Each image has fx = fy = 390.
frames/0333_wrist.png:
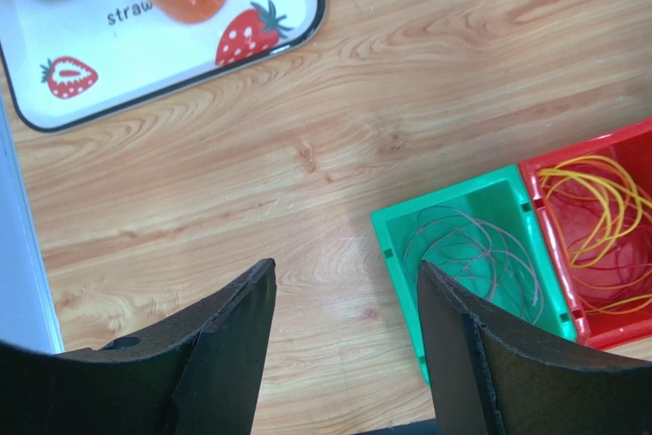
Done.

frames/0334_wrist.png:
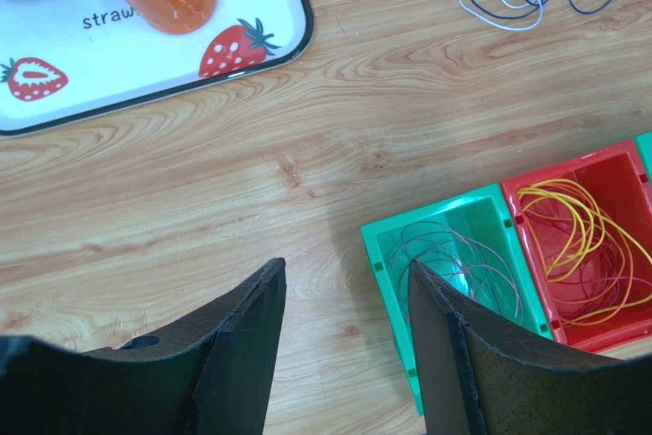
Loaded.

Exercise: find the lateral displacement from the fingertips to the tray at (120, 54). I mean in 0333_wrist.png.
Left: 0.249 metres
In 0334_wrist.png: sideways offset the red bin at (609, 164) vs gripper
Right: 0.231 metres
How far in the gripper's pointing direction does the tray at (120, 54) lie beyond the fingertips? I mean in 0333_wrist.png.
0.325 metres
